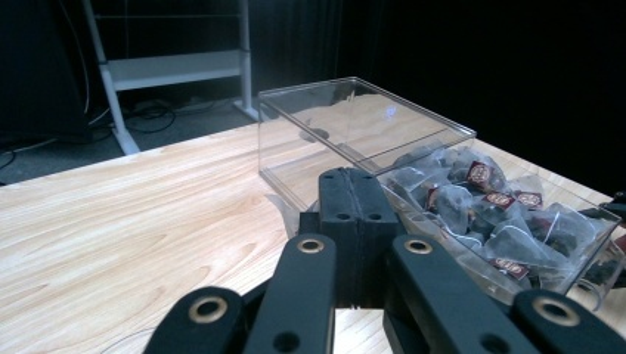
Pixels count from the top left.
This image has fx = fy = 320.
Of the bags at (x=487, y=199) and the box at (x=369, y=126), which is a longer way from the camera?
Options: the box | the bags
the box
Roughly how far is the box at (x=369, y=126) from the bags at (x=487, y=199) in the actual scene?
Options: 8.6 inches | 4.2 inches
8.6 inches
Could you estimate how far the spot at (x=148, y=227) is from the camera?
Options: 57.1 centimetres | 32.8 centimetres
32.8 centimetres
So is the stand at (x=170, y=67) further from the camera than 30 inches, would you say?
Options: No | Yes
Yes
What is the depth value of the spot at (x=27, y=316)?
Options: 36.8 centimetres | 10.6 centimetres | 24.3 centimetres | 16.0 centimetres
24.3 centimetres
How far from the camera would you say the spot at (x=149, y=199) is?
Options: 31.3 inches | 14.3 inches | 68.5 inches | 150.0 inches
14.3 inches
